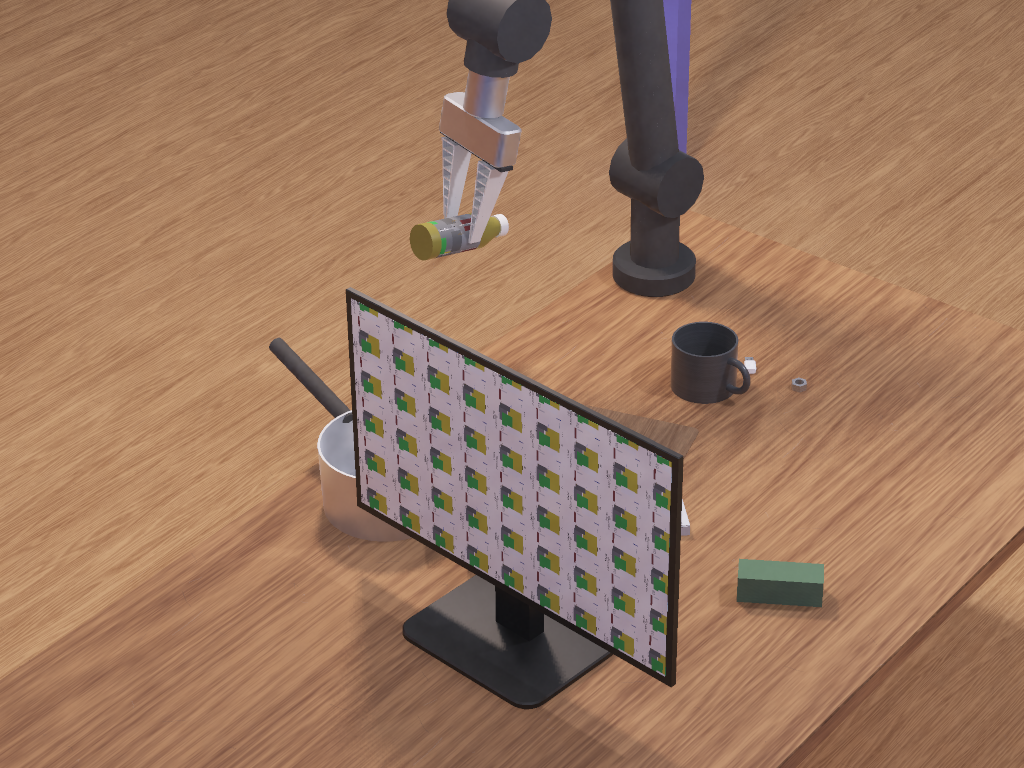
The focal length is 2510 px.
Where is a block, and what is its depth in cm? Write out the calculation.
Location: (780, 582)
Endpoints: (738, 580), (823, 585)
Apparent span = sqrt((823 - 738)^2 + (585 - 580)^2) = 85 px
Physical span ≈ 10.1 cm
Depth = focal length * physical span / apparent span = 2510 * 10.1 / 85 = 298.2 cm
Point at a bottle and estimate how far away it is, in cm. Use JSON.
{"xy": [452, 236], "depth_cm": 332.2}
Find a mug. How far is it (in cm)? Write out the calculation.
Location: (706, 363)
Endpoints: (671, 363), (741, 363)
Apparent span = 741 - 671 = 70 px
Physical span ≈ 9.5 cm
Depth = focal length * physical span / apparent span = 2510 * 9.5 / 70 = 340.6 cm
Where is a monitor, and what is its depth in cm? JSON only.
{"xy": [515, 511], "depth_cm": 285.7}
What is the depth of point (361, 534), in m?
3.143
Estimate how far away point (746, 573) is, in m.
3.024
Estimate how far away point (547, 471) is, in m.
2.784
